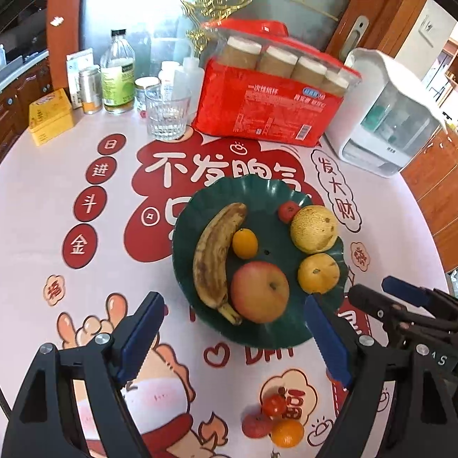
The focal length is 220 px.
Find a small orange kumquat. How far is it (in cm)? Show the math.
Pixel: (245, 243)
Endpoints: (231, 244), (258, 244)
Size in pixels = 258 − 231 = 27 px
Real size ≈ 3.1 cm
Depth = focal length × real size / size in pixels = 220 × 3.1 / 27 = 25.3 cm
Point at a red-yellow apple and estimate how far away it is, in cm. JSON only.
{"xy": [260, 291], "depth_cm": 20.0}
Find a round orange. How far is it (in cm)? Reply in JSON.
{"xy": [319, 273], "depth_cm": 23.7}
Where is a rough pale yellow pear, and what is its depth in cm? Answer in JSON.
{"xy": [313, 229], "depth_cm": 24.7}
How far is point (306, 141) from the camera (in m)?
0.423
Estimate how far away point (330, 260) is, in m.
0.241
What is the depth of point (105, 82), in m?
0.290
